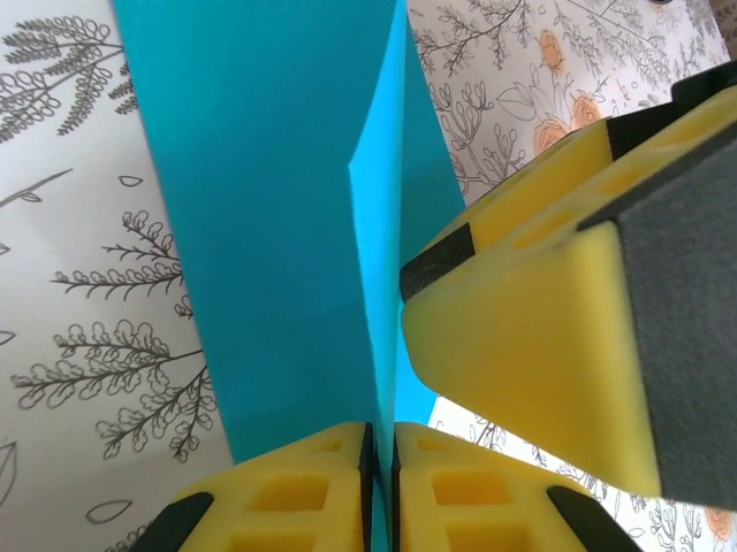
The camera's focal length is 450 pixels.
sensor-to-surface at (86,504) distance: 8.1 centimetres.
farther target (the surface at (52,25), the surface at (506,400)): The surface at (52,25).
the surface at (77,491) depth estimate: 8.0 centimetres.
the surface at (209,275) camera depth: 9.8 centimetres.
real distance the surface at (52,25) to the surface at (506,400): 11.1 centimetres.
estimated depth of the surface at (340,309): 9.8 centimetres.
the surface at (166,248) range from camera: 9.6 centimetres.
